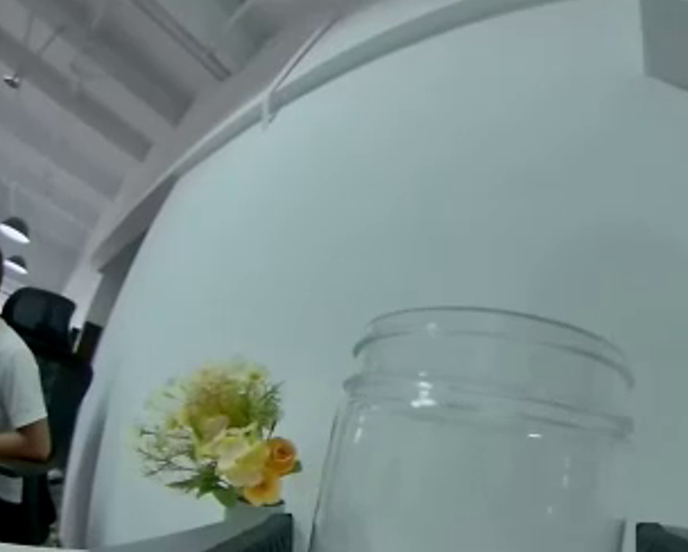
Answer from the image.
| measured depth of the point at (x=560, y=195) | 0.391 metres |
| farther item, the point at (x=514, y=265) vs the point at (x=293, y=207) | the point at (x=293, y=207) |
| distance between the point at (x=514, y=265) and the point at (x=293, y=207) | 0.580 metres |
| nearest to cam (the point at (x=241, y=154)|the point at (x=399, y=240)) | the point at (x=399, y=240) |
